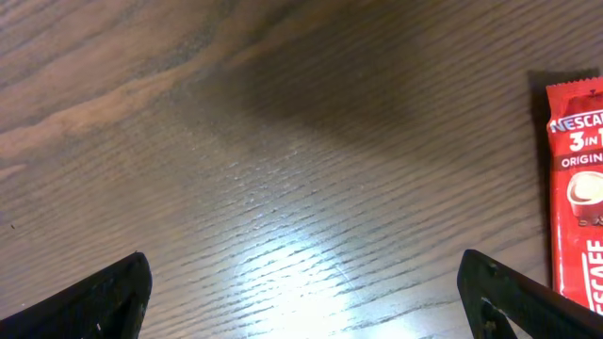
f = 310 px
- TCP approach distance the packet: 2.5 in
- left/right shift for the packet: Right 5.0 in
